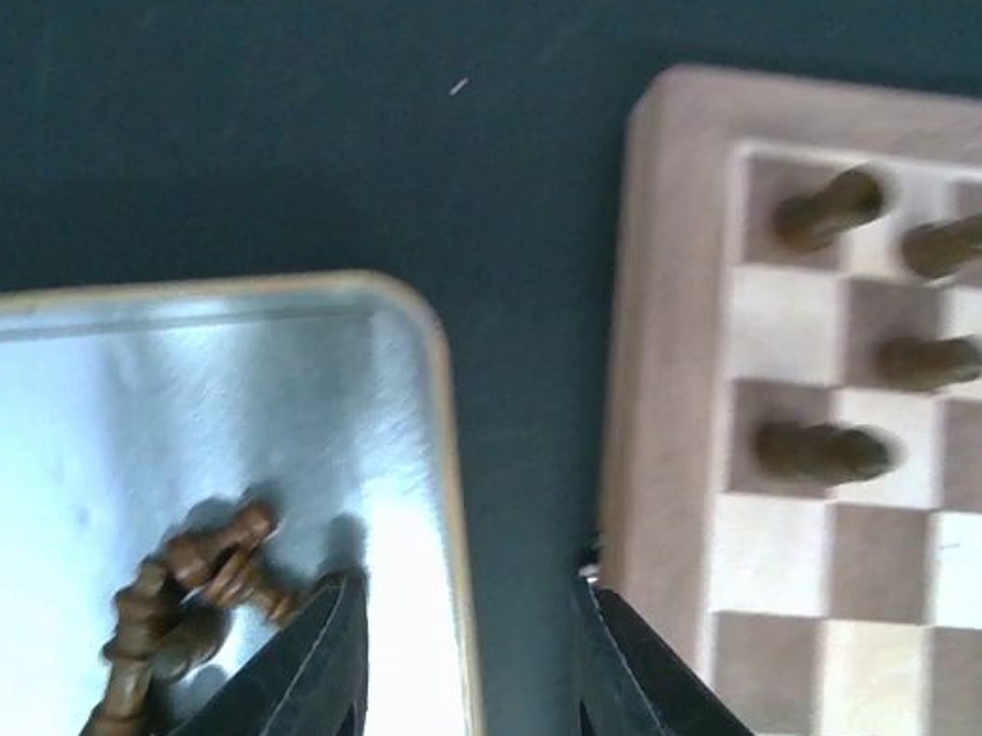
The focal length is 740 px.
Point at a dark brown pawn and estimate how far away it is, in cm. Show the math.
Location: (808, 222)
Opposite edges: (819, 192), (840, 234)
Span in the image = √((840 − 819)² + (234 − 192)²) = 47 px
Real span ≈ 1.2 cm
Depth = focal length × real span / span in the image = 740 × 1.2 / 47 = 18.9 cm
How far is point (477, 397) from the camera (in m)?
0.214
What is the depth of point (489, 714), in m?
0.208
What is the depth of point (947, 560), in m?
0.196
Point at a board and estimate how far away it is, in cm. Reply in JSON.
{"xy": [874, 622], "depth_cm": 19.3}
